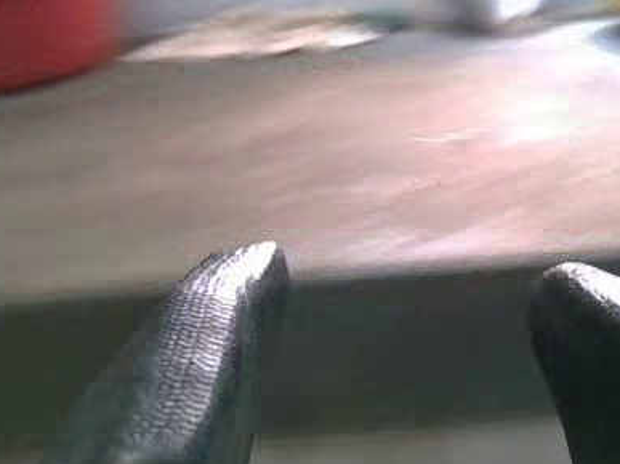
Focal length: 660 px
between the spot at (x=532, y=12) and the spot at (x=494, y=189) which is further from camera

The spot at (x=532, y=12).

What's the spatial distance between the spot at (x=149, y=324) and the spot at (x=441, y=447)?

238mm.

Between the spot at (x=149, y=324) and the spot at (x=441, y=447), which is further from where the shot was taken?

The spot at (x=441, y=447).

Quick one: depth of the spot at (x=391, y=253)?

244mm.

